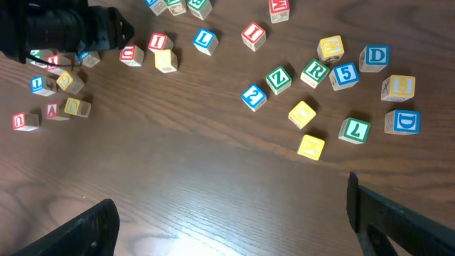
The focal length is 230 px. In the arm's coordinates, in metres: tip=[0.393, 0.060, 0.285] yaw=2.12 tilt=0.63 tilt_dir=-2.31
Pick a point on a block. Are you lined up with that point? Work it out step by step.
Block: at (402, 124)
Where the gripper would land if lowered straight down: (261, 179)
Offset right in the picture ≈ 0.197 m
Offset up in the picture ≈ 0.080 m
Picture right, in the arm's axes = (cos(yaw), sin(yaw)) = (cos(2.12), sin(2.12)) = (-0.522, 0.853)
Picture up, in the arm's axes = (-sin(yaw), cos(yaw)) = (-0.853, -0.522)
Move = offset right × picture right + offset up × picture up = 0.197 × (-0.522, 0.853) + 0.080 × (-0.853, -0.522) = (-0.171, 0.126) m
New position = tip + move = (0.393, 0.060) + (-0.171, 0.126) = (0.222, 0.186) m
Distance to move = √((-0.171)² + 0.126²) = 0.212 m
Lined up (within 0.02 m)? 0.212 ≥ 0.02, so no
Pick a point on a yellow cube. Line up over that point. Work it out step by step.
Yellow cube: at (311, 145)
Where the gripper would land if lowered straight down: (261, 179)
Offset right in the picture ≈ 0.075 m
Offset up in the picture ≈ 0.052 m
Picture right, in the arm's axes = (cos(yaw), sin(yaw)) = (cos(2.12), sin(2.12)) = (-0.522, 0.853)
Picture up, in the arm's axes = (-sin(yaw), cos(yaw)) = (-0.853, -0.522)
Move = offset right × picture right + offset up × picture up = 0.075 × (-0.522, 0.853) + 0.052 × (-0.853, -0.522) = (-0.084, 0.037) m
New position = tip + move = (0.393, 0.060) + (-0.084, 0.037) = (0.309, 0.097) m
Distance to move = √((-0.084)² + 0.037²) = 0.092 m
Lined up already (within 0.02 m)? 0.092 ≥ 0.02, so no
